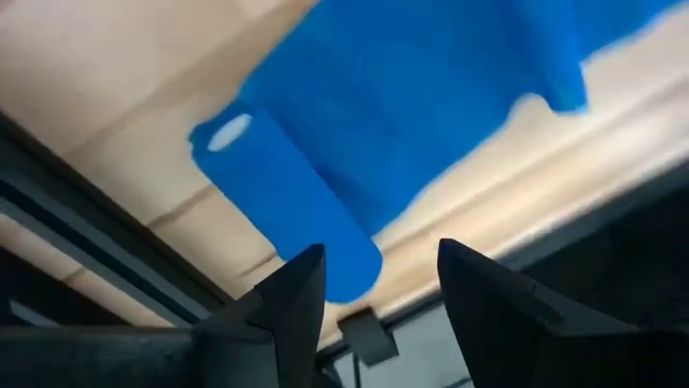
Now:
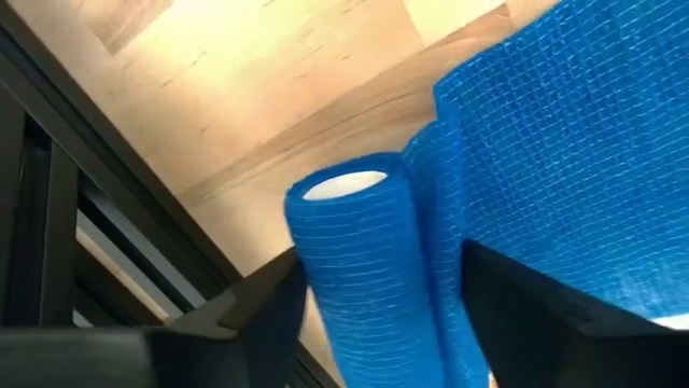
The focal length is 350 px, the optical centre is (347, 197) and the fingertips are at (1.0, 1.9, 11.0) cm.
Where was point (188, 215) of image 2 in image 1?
[79, 173]
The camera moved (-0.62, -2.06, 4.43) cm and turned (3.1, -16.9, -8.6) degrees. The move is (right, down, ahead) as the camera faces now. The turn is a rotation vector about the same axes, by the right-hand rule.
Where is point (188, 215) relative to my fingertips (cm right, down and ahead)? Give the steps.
In image 1: (79, 173)
Lens distortion: small
Without the rotation = (79, 173) rotated by (-3.1, 16.9, 8.6) degrees = (220, 168)
Shift in y = 168 − 215 = -47 px
Pixels from centre = 168 − 197 = -29 px
Depth = (focal length × move down − pixels from centre × move ahead) ÷ shift = (350 × (-2.06) − (-29) × 4.43) ÷ (-47) = (-721 − (-128.47)) ÷ (-47) = -592.53 ÷ (-47) = 12.6 cm
Right of the camera = (x − centre x) × depth ÷ focal length = (188 − 347) × 12.6 ÷ 350 = -5.7 cm
Down from the camera = (y − centre y) × depth ÷ focal length = (215 − 197) × 12.6 ÷ 350 = 0.6 cm
From the fingertips = (right, down, depth) − fingertips = (-5.7, 0.6, 12.6) − (1.0, 1.9, 11.0) = (-6.7, -1.3, 1.6) cm
Between the fingers? no
